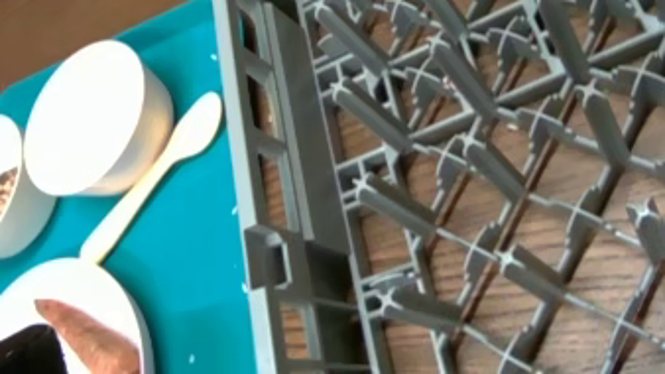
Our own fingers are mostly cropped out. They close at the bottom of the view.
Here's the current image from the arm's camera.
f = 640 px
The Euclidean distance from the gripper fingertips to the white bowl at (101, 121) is 16.3 in.
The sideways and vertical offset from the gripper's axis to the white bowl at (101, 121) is 7.7 in to the left and 4.6 in down.
